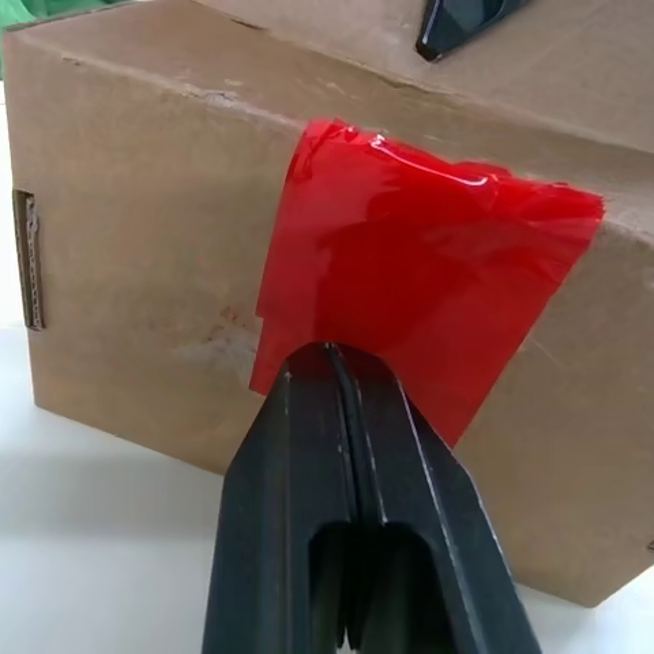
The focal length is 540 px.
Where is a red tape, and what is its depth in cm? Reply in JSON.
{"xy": [427, 274], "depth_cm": 8.3}
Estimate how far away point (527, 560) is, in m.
0.124
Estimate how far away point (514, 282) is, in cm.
8.0
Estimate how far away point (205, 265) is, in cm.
10.0
